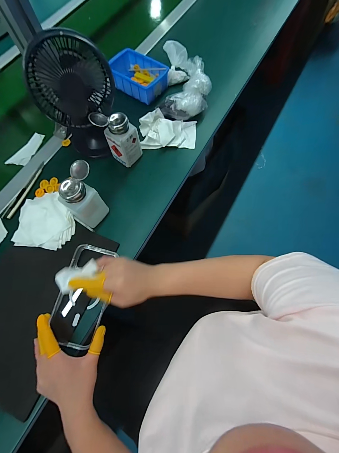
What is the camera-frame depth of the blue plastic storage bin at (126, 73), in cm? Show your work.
Opposite edges: (109, 60), (165, 89)
True size across the view ≈ 16.0 cm
Apparent size = √((165 - 109)² + (89 - 60)²) = 63 px
Focal length ≈ 210 px
Distance = focal length · true size / apparent size = 210 · 16.0 / 63 = 53.3 cm
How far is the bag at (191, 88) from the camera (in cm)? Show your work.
Opposite edges: (177, 41), (172, 119)
True size across the view ≈ 19.3 cm
Apparent size = √((177 - 172)² + (119 - 41)²) = 78 px
Distance = focal length · true size / apparent size = 210 · 19.3 / 78 = 52.0 cm
